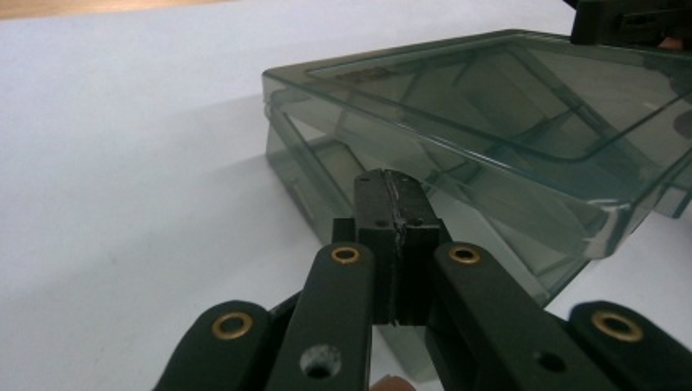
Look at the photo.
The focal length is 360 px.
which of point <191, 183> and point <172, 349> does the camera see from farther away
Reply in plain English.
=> Point <191, 183>, it's more distant.
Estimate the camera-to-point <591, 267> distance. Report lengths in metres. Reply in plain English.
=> 0.207 m or so.
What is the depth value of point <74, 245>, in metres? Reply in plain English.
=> Maybe 0.132 m.
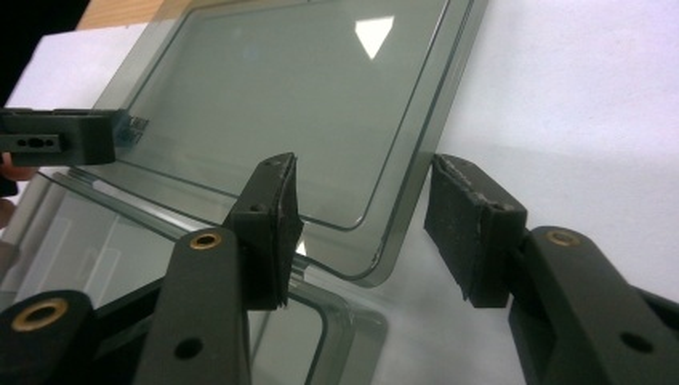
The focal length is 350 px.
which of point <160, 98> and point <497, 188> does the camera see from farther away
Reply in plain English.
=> Point <160, 98>, it's more distant.
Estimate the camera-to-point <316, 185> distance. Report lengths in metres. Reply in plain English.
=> 0.133 m or so.
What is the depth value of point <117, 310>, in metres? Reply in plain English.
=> Maybe 0.062 m.
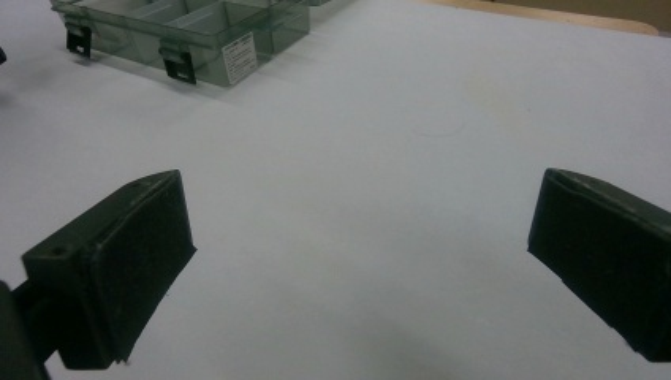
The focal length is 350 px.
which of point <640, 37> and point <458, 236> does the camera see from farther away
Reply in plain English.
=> Point <640, 37>, it's more distant.
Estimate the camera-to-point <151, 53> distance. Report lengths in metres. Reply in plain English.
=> 0.280 m or so.
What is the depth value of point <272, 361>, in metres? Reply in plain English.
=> Maybe 0.130 m.
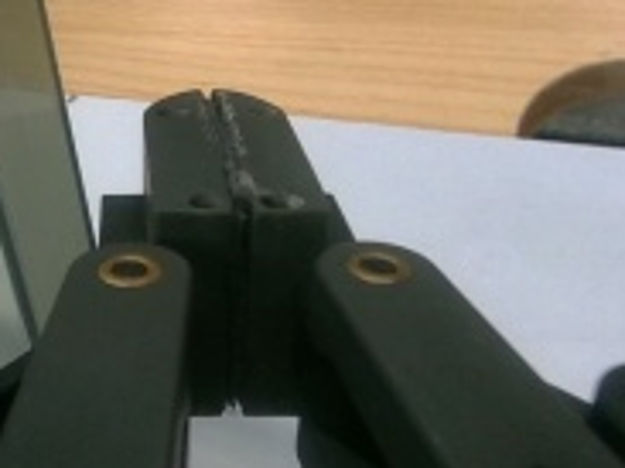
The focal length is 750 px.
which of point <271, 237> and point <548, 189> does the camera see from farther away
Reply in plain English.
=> Point <548, 189>, it's more distant.
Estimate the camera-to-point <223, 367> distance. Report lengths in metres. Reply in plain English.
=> 0.089 m or so.
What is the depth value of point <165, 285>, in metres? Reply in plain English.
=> Maybe 0.074 m.
